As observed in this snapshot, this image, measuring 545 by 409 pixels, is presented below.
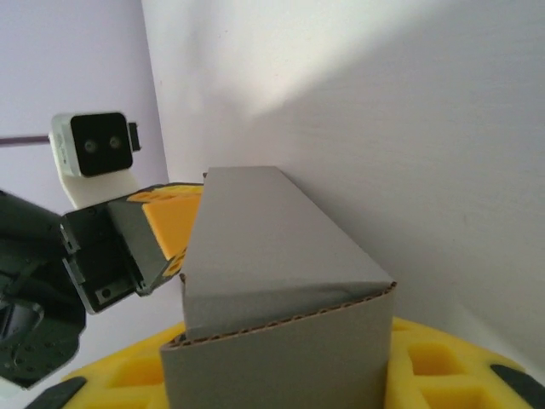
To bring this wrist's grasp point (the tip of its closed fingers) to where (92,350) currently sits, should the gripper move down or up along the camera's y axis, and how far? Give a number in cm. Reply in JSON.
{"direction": "down", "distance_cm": 27.6}

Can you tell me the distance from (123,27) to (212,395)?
68.1 centimetres

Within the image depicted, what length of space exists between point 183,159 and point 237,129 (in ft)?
0.832

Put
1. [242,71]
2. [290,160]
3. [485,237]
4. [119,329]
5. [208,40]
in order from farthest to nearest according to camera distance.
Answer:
[119,329] > [208,40] > [242,71] > [290,160] > [485,237]

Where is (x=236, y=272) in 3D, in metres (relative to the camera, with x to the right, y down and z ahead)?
(-0.007, 0.013, 0.064)

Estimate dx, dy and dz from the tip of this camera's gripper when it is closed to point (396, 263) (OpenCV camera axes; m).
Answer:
(0.043, -0.014, 0.025)

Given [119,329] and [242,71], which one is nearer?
[242,71]

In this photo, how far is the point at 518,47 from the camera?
72 mm

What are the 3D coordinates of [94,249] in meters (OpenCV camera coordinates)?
(-0.114, 0.029, 0.210)

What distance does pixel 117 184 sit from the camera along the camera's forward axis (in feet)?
0.793

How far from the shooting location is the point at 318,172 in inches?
6.05

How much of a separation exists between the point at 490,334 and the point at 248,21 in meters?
0.191

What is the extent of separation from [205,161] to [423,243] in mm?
284

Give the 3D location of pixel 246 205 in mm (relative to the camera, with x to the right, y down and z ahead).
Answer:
(-9, 1, 111)

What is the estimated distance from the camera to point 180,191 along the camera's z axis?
20.9 centimetres

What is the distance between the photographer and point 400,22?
98mm

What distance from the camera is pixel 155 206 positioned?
180 millimetres

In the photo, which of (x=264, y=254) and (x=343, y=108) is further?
(x=343, y=108)

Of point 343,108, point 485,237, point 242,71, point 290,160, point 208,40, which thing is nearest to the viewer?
point 485,237

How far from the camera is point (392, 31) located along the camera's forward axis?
10.1cm

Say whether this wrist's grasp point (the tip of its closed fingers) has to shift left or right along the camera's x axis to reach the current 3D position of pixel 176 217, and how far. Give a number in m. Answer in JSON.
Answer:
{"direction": "left", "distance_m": 0.055}

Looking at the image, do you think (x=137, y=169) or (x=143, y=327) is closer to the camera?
(x=137, y=169)

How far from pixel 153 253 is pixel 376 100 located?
147mm

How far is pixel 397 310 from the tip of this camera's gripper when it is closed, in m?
0.052

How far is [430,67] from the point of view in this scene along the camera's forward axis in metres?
0.092

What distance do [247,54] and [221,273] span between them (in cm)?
17.5

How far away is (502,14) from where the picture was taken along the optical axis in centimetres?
7.3
